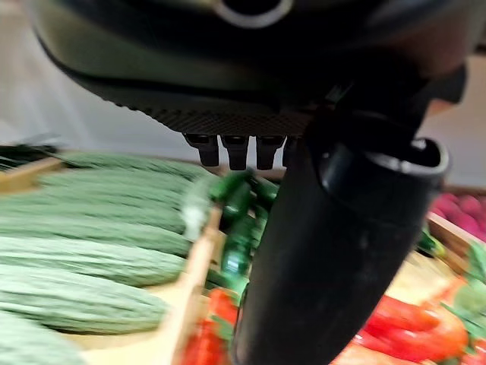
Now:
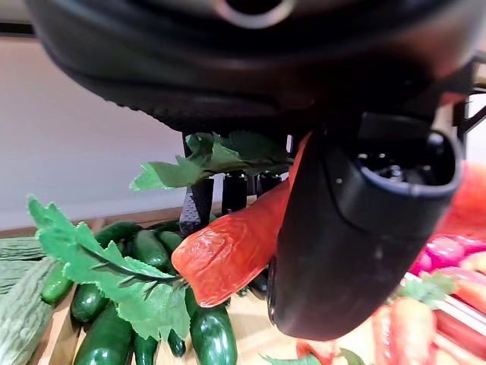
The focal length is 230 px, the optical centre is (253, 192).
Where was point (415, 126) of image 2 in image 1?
on the gripper
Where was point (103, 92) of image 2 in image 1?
on the gripper
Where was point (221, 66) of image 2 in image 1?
on the gripper
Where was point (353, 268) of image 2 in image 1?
on the gripper
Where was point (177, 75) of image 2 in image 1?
on the gripper
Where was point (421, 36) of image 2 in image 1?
on the gripper
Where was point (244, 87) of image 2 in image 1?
on the gripper
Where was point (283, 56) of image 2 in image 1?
on the gripper
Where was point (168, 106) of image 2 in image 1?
on the gripper
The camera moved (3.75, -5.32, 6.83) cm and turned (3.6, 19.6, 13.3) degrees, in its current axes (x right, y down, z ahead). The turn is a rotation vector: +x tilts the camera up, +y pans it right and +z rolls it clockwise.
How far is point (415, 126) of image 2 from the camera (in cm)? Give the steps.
Match in image 1: it moves with the camera, so can't triangulate
Estimated depth ≈ 5.4 cm
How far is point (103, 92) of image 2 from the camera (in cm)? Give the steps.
Match in image 1: it moves with the camera, so can't triangulate
Estimated depth ≈ 5.8 cm
